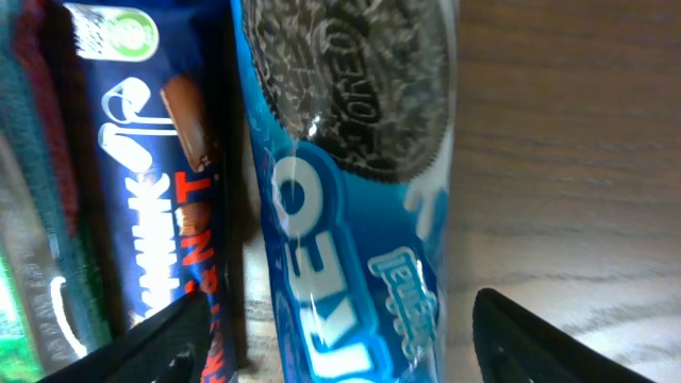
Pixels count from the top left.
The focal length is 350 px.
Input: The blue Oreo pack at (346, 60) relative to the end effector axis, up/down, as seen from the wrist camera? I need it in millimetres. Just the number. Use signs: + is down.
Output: -67
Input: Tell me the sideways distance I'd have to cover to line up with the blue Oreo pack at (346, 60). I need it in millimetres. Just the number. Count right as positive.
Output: 2
